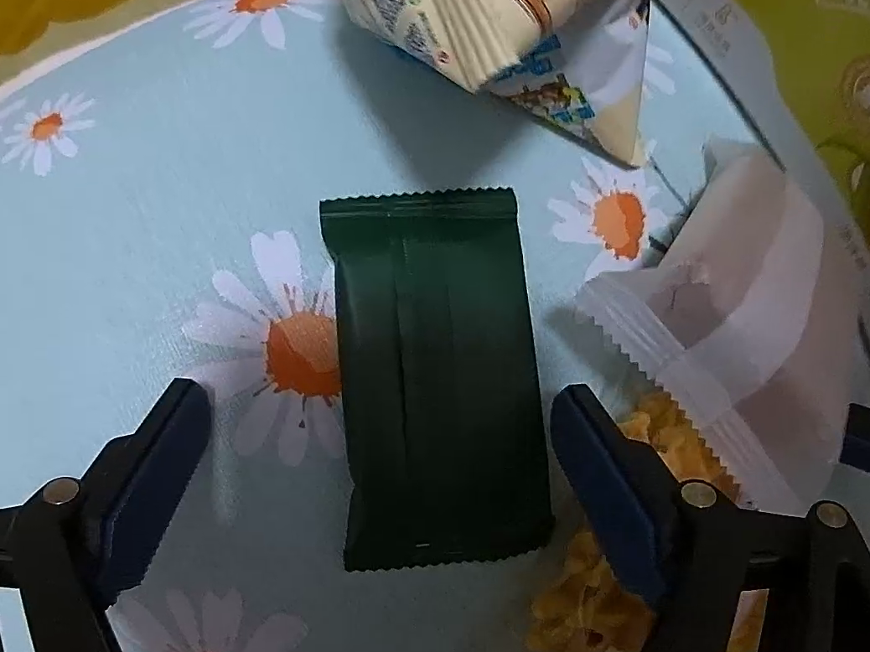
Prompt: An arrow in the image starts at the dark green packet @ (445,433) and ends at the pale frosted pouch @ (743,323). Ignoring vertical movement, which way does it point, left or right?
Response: right

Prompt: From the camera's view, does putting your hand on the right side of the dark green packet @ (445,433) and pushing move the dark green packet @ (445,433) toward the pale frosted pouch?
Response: no

